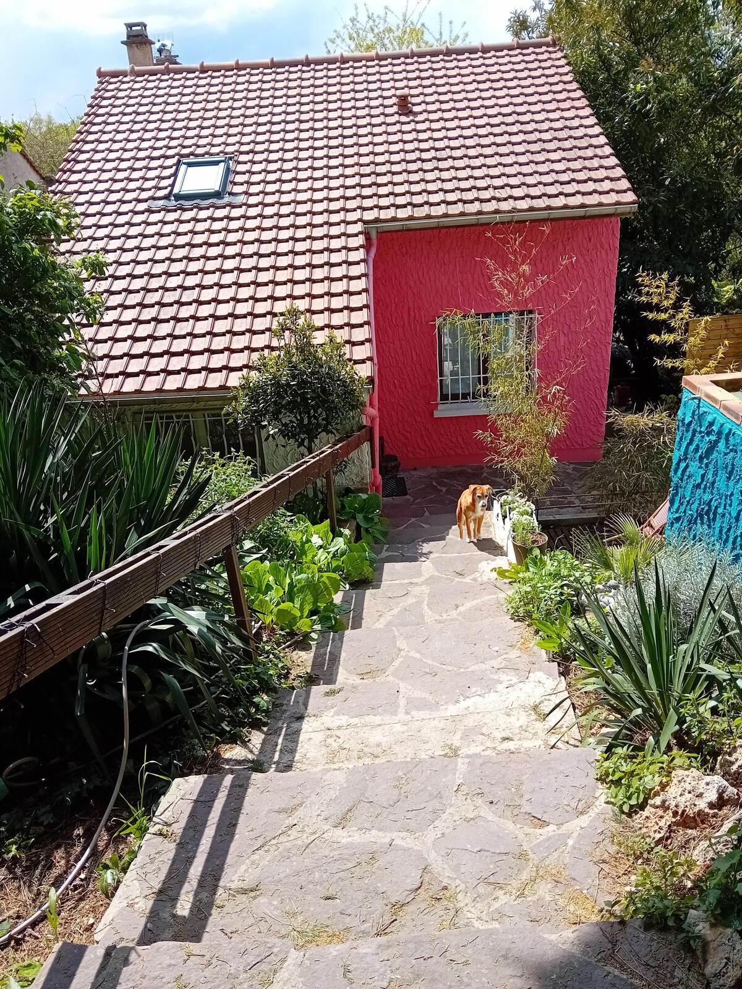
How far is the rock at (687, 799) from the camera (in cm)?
256.1
